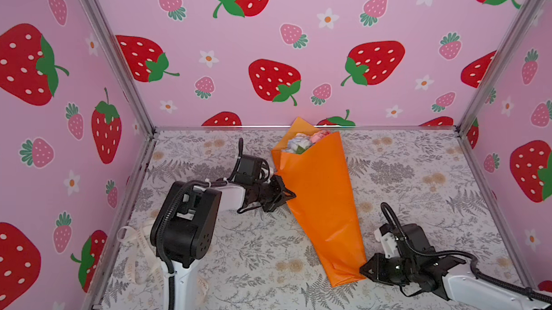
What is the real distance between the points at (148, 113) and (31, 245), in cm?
62.4
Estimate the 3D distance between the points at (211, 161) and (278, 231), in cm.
36.0
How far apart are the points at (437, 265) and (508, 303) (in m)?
0.16
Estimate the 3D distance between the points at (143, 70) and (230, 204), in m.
0.62
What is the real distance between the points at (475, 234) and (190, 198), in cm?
82.4
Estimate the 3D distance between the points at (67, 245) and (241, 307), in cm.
46.0
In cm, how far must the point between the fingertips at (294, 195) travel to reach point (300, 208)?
5.4
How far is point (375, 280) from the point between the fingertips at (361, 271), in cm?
9.9
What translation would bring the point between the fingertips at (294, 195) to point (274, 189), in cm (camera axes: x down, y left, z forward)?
-2.6, 5.8, -8.2
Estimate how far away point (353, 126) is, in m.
1.29
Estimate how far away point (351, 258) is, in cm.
90.5
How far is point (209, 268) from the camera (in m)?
0.90
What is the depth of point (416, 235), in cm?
71.1
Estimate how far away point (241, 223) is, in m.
0.99
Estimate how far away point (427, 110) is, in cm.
122.4
